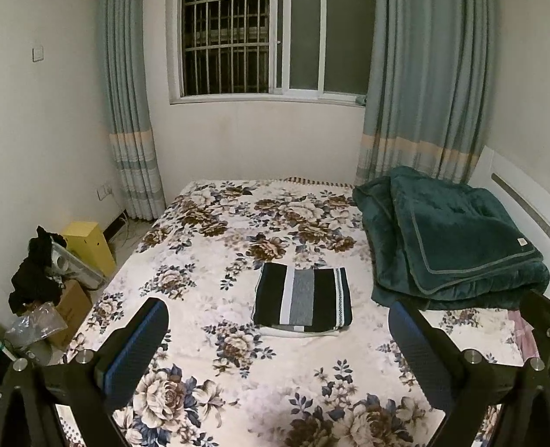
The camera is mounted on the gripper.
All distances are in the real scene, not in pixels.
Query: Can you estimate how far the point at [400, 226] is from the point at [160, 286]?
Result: About 92.6 cm
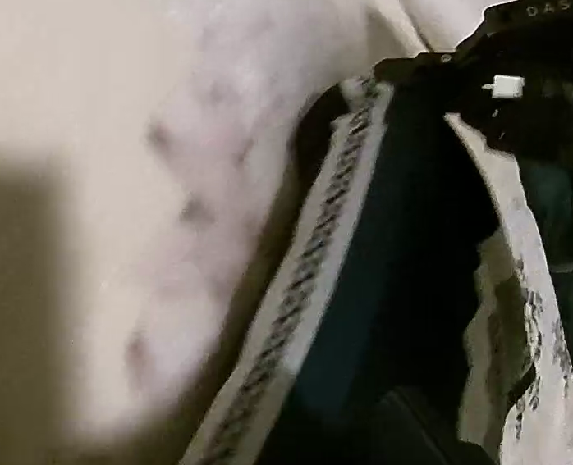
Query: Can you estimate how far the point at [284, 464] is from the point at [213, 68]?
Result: About 15.6 cm
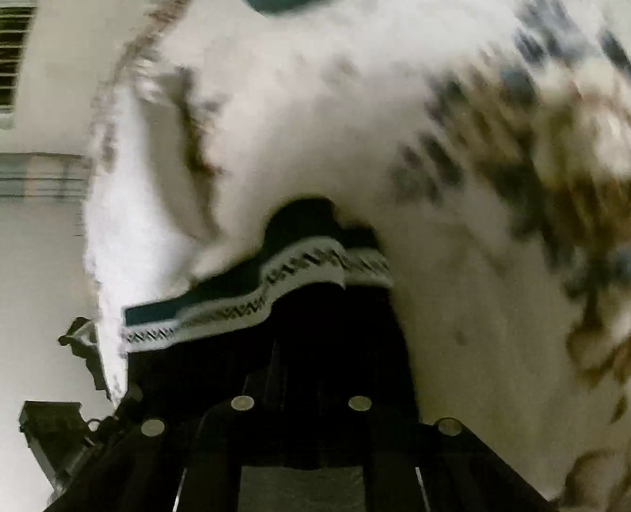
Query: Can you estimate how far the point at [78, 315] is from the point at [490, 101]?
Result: About 195.3 cm
